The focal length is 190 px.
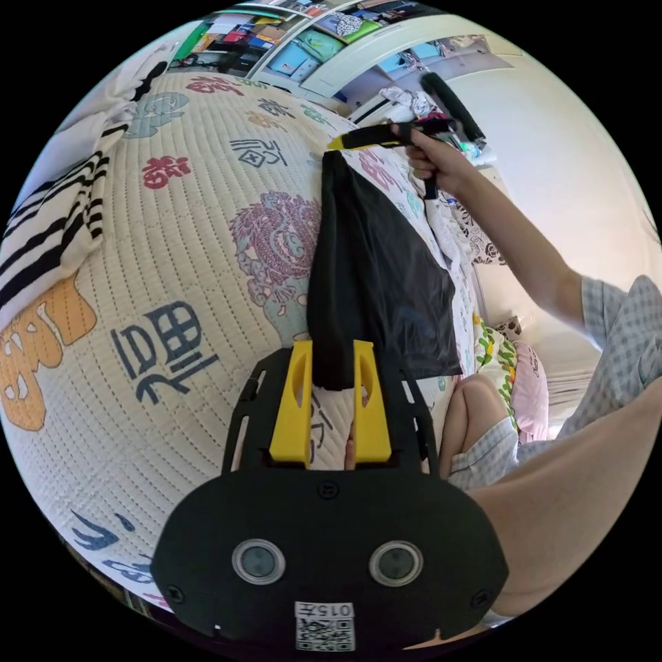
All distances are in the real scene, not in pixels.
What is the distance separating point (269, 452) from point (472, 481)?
47.2 centimetres

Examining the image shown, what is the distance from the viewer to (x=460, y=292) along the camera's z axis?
2.422 ft

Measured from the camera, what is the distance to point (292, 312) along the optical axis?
15.8cm

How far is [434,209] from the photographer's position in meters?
0.57

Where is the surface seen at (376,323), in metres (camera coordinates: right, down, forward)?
(0.050, -0.017, 0.223)

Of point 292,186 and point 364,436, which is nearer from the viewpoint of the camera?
point 364,436

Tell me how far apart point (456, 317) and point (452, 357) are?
0.24 m

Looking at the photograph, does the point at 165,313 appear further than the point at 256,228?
No

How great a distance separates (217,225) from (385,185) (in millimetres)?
427

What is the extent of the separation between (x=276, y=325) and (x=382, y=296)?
154mm

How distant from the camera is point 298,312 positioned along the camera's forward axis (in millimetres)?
161

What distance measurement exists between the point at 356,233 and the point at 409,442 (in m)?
0.23

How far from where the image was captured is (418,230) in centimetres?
46.6

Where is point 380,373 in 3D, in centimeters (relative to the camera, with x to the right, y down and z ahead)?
(2.4, 1.8, 9.4)

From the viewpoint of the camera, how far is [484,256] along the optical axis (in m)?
1.06

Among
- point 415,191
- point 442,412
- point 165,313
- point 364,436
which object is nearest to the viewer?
point 364,436

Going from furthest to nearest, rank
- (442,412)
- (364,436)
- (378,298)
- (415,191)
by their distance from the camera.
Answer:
(415,191) > (442,412) > (378,298) > (364,436)

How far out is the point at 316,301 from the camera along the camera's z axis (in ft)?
0.55

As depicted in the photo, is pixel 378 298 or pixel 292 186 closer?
pixel 292 186

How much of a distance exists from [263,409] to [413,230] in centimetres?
46.9

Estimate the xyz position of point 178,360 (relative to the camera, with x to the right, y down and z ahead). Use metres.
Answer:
(-0.101, 0.015, 0.101)

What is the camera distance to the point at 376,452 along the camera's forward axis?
2.39 inches

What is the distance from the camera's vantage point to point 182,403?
0.10m
